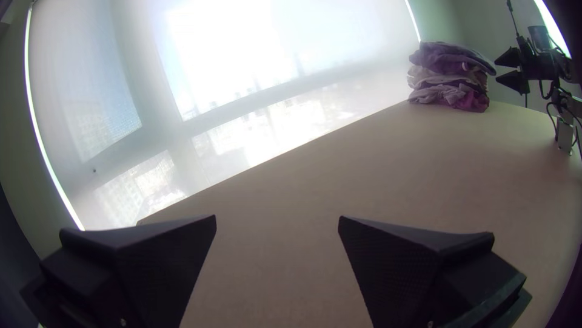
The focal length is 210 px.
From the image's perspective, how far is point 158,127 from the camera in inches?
23.05

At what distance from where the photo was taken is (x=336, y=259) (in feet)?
0.652

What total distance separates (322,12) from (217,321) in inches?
36.47

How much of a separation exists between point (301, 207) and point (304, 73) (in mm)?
554

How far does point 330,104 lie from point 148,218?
705 millimetres

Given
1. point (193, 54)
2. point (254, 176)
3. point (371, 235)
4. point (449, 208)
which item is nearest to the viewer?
point (371, 235)

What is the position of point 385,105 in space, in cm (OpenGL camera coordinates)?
(43.7, 24.9, -72.7)

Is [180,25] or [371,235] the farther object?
[180,25]

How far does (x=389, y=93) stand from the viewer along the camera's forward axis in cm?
83.2

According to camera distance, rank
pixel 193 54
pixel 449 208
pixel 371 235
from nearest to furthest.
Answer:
1. pixel 371 235
2. pixel 449 208
3. pixel 193 54

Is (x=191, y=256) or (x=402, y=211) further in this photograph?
(x=402, y=211)

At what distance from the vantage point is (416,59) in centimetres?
55.5

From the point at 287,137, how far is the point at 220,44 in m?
0.395

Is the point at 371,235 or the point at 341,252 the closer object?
the point at 371,235

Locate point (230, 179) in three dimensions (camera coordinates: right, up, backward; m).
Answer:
(-0.106, -0.026, -0.472)

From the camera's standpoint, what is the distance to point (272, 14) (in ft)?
1.935

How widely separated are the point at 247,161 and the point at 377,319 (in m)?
0.663

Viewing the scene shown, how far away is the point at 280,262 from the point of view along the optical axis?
0.719 ft

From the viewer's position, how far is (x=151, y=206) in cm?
63.1

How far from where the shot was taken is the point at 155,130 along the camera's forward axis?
58.4 cm

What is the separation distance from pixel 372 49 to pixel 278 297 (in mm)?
966

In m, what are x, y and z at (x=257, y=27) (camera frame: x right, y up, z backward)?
(-0.062, 0.475, -0.590)

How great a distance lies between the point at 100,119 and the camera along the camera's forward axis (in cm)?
50.5
